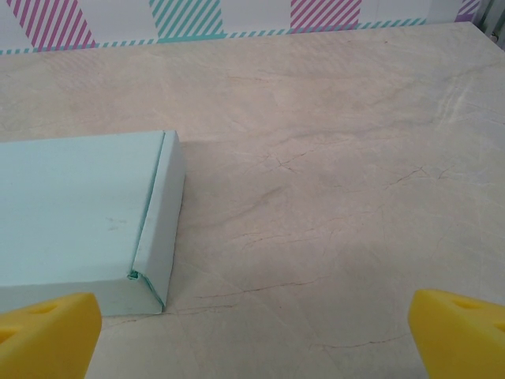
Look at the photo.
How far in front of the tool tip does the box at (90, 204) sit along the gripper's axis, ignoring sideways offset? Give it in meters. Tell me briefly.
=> Around 0.074 m forward.
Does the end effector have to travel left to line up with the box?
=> Yes
